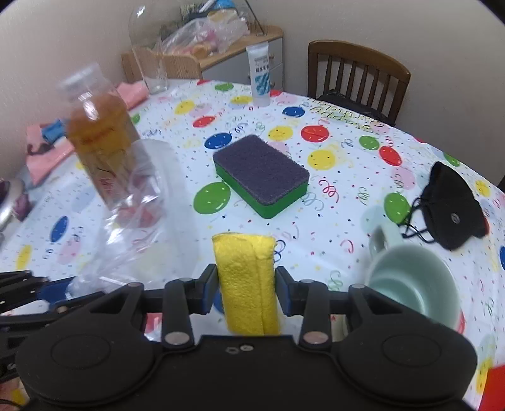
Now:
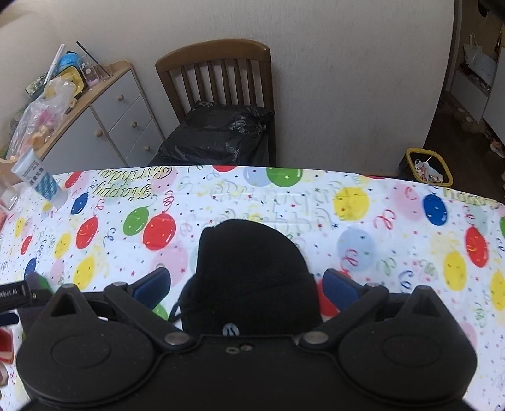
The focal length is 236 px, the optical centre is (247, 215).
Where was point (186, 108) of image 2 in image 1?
[319, 91]
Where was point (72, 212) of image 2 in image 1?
[285, 114]
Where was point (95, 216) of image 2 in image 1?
[321, 125]
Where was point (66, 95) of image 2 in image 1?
[238, 29]
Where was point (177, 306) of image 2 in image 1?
[416, 200]
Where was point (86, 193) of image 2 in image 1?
[299, 107]
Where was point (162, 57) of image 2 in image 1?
[318, 40]
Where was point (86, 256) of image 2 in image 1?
[320, 148]
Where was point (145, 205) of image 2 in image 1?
[373, 136]
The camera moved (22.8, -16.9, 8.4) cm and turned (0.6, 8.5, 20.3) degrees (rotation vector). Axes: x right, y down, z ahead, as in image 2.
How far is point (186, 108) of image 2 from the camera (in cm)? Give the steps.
In image 1: (319, 91)
Lens distortion: too large to triangulate
Depth ≈ 90.6 cm
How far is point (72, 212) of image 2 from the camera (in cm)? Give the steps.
In image 1: (285, 114)
Lens distortion: too large to triangulate
Depth ≈ 30.1 cm
